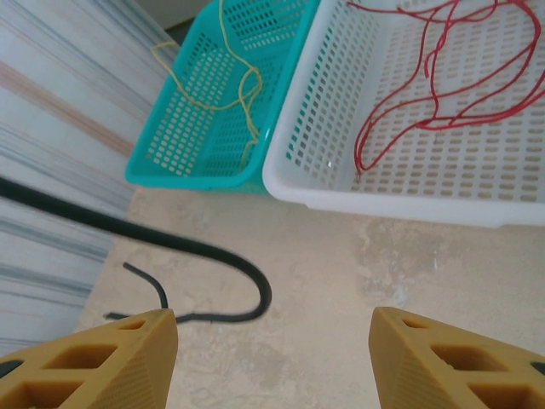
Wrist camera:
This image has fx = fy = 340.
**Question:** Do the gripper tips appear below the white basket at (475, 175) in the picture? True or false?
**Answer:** True

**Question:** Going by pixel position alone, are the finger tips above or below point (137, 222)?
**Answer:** Below

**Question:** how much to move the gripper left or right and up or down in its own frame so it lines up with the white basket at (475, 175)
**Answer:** 19.0 cm right, 4.6 cm down

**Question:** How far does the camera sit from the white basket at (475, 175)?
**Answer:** 31.4 cm

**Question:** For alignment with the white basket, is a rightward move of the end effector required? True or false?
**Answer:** True

